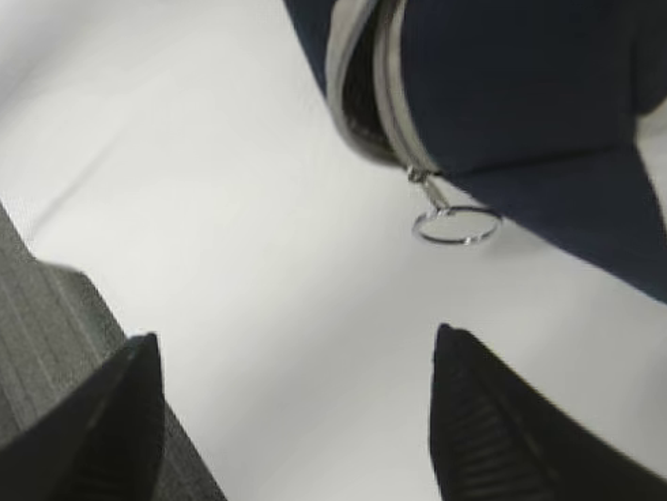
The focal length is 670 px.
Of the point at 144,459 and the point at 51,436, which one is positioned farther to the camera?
the point at 144,459

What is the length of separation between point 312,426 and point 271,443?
0.021 m

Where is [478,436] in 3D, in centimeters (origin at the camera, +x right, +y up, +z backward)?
(2.0, -2.6, -9.6)

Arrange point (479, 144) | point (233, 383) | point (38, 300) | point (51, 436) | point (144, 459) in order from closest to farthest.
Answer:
point (51, 436)
point (144, 459)
point (479, 144)
point (233, 383)
point (38, 300)

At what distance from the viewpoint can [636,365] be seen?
0.814ft

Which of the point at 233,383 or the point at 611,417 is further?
the point at 233,383

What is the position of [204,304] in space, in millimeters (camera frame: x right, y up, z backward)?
(-67, -28, -347)

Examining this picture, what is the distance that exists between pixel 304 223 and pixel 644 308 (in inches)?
6.22

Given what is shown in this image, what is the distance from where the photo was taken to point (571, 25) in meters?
0.140

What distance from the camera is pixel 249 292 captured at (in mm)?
337

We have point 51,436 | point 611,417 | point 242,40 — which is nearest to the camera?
point 51,436

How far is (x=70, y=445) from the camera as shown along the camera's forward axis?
81 millimetres

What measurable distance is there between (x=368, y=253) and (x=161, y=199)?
14.4cm

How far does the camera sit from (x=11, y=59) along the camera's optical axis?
0.527 m

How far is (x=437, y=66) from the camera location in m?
0.155

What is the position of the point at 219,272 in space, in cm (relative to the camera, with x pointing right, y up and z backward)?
(-6.0, -1.2, -35.0)

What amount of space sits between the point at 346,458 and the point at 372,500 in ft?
0.065

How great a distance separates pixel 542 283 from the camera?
274mm

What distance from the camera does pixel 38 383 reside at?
1458 millimetres

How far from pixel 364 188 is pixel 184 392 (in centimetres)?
13.6

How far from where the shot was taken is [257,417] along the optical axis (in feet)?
1.013

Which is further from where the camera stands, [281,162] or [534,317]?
[281,162]

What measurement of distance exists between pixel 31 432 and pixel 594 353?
219mm
